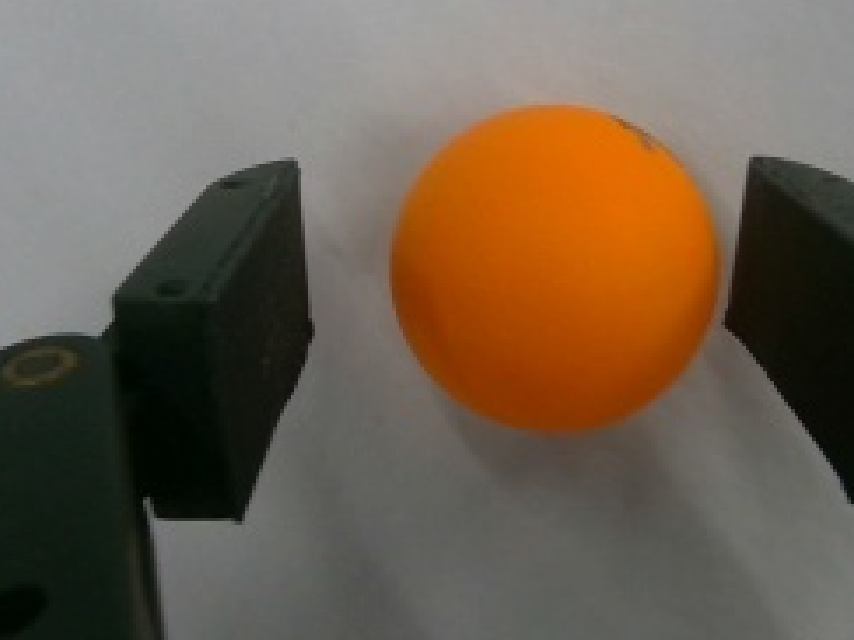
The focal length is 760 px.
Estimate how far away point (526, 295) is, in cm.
8.5
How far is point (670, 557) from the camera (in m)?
0.116
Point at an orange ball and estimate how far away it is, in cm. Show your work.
Pixel: (554, 246)
Opposite edges: (393, 267), (719, 267)
Size in pixels = 719 − 393 = 326 px
Real size ≈ 3.9 cm
Distance from the camera = focal length × real size / size in pixels = 760 × 3.9 / 326 = 9.1 cm
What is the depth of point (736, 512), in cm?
11.5
